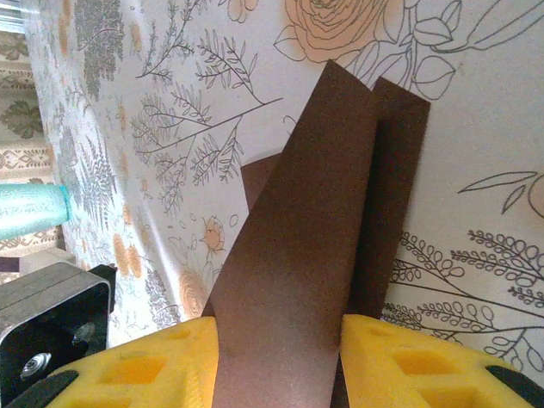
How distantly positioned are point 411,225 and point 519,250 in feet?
0.078

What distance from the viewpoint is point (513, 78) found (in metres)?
0.065

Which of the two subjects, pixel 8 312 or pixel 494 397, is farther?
pixel 8 312

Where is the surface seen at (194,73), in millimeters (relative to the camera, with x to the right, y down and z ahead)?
(-36, -61, 157)

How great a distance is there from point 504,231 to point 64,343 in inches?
5.58

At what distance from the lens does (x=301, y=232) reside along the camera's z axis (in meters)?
0.087

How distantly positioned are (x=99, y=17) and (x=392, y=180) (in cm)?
26.5

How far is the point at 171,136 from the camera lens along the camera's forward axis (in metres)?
0.186

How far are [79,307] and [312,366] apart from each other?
0.284 feet

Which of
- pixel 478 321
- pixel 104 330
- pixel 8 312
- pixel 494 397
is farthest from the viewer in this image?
pixel 104 330

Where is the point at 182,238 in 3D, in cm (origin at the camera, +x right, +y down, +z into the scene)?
(-5.2, 2.0, 19.7)

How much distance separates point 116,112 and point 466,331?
26.0 cm

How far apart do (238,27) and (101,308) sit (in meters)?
0.123

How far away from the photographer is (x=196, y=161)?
0.169 metres

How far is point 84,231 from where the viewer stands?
1.402ft

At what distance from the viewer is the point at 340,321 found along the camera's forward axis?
3.60 inches

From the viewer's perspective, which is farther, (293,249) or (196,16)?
(196,16)

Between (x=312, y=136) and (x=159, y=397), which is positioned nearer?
(x=159, y=397)

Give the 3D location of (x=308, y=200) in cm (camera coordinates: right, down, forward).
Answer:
(0.9, -0.1, 8.5)

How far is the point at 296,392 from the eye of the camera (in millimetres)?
95

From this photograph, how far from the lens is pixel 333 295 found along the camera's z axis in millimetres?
89

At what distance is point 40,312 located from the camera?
0.107 metres

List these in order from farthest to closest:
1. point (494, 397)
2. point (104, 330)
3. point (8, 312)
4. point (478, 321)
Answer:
point (104, 330), point (8, 312), point (478, 321), point (494, 397)
